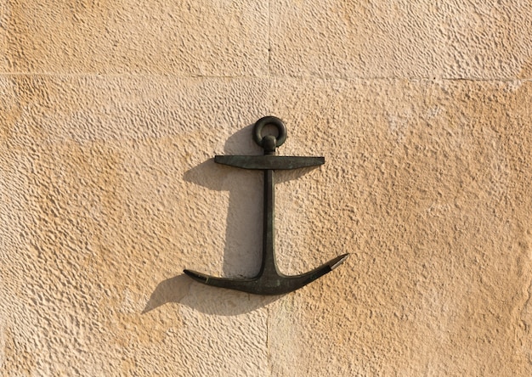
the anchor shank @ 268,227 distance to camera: 187.9 cm
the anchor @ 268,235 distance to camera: 187.5 cm
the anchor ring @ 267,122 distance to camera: 190.3 cm
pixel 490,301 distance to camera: 196.3 cm
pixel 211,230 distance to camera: 190.2 cm
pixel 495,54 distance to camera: 199.7 cm
